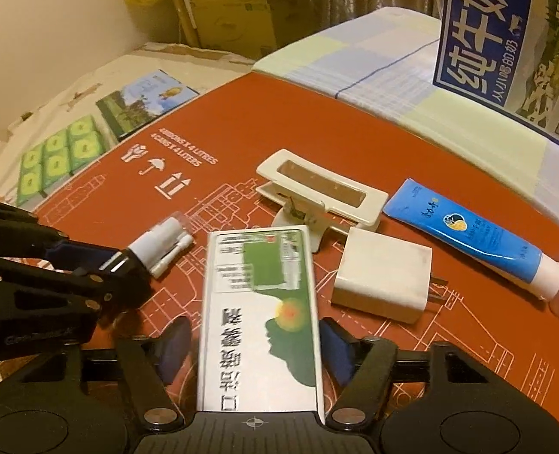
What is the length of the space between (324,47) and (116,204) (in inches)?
13.48

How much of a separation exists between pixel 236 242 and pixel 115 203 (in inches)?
6.05

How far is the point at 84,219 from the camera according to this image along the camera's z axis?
0.234 m

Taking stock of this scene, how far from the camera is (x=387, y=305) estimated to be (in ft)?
0.510

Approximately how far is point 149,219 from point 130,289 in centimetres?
7.2

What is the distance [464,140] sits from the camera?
264mm

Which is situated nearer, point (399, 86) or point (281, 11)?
point (399, 86)

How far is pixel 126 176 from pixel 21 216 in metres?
0.126

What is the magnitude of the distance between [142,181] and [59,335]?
0.182 meters

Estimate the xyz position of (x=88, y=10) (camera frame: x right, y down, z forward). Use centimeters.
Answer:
(-81.9, -99.5, 101.4)

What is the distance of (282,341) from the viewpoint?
0.115m

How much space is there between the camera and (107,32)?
115.0 centimetres

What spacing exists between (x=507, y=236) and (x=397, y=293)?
0.102 m

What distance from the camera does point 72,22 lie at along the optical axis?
0.994m

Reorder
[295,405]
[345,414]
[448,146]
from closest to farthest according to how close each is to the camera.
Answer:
[345,414], [295,405], [448,146]

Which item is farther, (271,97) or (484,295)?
(271,97)

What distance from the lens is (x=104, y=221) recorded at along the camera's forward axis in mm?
229

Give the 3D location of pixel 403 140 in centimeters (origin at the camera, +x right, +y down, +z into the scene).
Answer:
(11.2, -7.8, 26.8)

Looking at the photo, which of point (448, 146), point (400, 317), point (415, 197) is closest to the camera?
point (400, 317)

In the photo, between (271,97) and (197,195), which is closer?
(197,195)

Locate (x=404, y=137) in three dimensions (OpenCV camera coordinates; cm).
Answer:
(11.3, -8.1, 27.0)

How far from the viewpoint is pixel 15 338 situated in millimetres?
75

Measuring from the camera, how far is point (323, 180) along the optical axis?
0.203 metres
